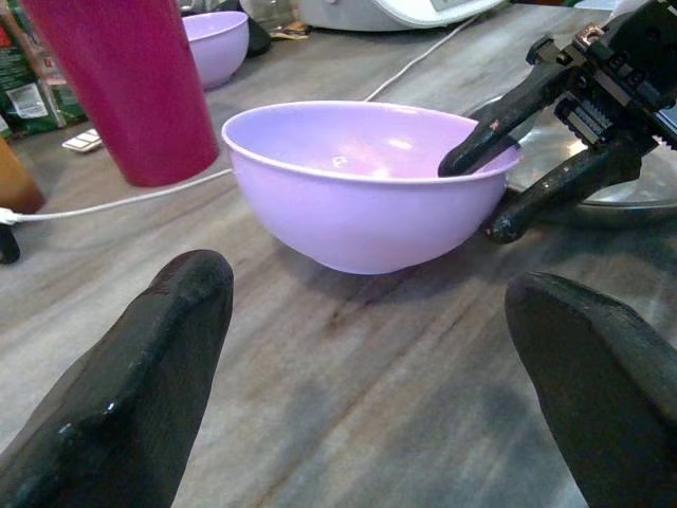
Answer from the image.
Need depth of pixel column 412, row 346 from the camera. 194 millimeters
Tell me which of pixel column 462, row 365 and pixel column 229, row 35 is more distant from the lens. pixel column 229, row 35
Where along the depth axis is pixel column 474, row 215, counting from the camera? 186 millimeters
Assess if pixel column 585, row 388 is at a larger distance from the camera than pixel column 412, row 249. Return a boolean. false
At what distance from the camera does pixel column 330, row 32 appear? 625 millimeters
